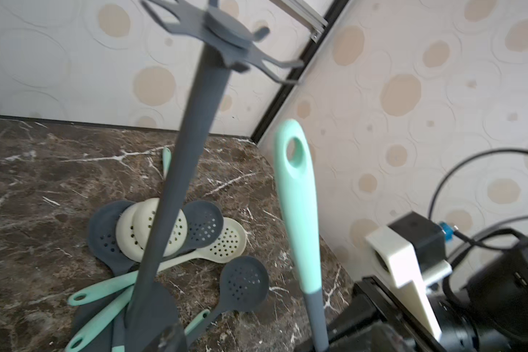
To grasp the teal handle at <294, 176>, the gripper must open about 1.8 cm.
The z-distance from the camera to the teal handle at <294, 176> is 11.6 cm.
